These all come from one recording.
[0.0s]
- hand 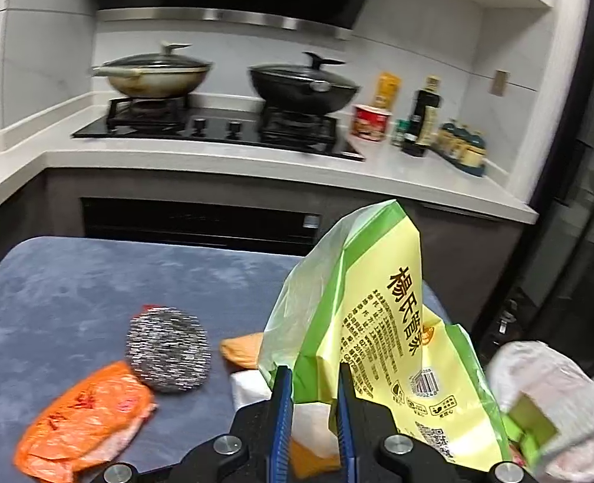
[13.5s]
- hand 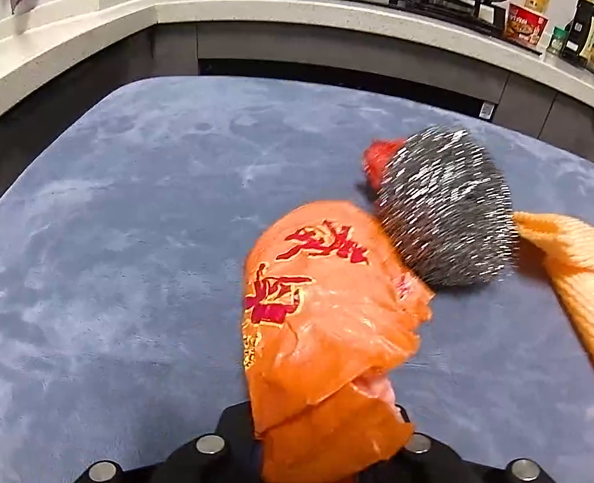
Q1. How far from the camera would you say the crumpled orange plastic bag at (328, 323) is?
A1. 3.5 inches.

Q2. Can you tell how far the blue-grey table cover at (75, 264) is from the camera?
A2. 6.7 inches.

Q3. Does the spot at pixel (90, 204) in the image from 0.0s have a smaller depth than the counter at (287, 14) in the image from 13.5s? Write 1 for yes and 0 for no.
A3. 0

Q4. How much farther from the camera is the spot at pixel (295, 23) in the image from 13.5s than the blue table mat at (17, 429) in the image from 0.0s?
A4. 13.3 inches.

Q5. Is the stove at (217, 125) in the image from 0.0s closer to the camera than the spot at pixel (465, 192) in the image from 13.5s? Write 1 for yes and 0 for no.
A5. 0

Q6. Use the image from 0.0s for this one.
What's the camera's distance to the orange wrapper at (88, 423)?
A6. 9.0 inches.

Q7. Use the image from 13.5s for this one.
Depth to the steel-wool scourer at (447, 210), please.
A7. 6.0 inches.

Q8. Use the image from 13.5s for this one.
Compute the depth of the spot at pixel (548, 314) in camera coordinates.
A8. 6.7 inches.

